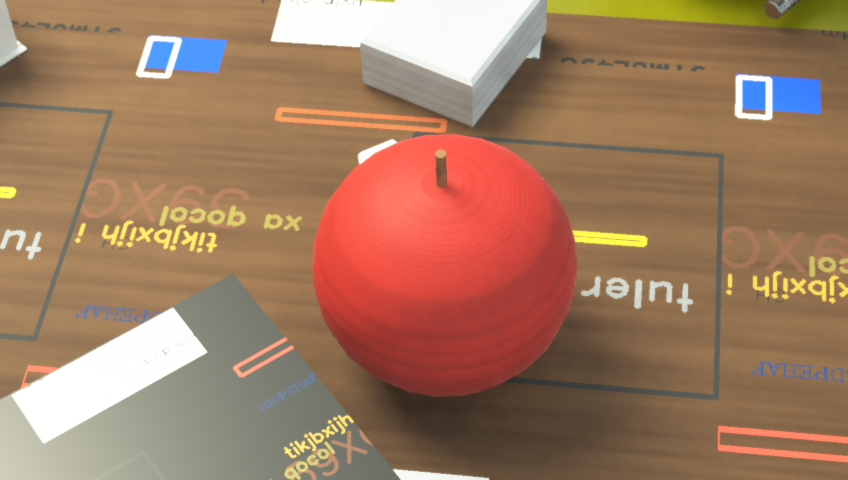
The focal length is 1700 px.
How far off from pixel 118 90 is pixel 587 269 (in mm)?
148

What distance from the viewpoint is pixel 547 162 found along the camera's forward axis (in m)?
0.466

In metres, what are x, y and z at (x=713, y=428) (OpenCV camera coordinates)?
(0.070, 0.045, 0.409)

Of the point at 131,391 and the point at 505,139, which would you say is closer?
the point at 131,391

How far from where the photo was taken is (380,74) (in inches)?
18.86

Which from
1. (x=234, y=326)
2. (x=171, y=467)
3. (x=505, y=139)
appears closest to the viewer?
(x=171, y=467)

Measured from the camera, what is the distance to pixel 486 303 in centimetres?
37.8

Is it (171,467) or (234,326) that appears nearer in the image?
(171,467)

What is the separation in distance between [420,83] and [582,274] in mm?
74

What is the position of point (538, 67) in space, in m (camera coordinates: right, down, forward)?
(0.033, -0.050, 0.490)

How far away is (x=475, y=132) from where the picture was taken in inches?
18.66

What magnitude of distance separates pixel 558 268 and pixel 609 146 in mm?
89

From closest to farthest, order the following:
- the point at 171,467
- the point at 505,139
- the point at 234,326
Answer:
the point at 171,467
the point at 234,326
the point at 505,139

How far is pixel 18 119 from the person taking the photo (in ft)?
1.584

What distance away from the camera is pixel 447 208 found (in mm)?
380

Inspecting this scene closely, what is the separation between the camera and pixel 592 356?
16.69 inches

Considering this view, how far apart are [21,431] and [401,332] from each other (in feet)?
0.290

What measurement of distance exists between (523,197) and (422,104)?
9.8cm

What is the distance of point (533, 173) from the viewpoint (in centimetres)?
39.8

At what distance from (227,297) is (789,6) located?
0.633 feet

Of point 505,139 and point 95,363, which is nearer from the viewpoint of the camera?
point 95,363

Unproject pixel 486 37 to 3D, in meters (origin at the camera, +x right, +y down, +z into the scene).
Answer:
(0.017, -0.056, 0.472)

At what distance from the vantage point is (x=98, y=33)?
50.5 centimetres
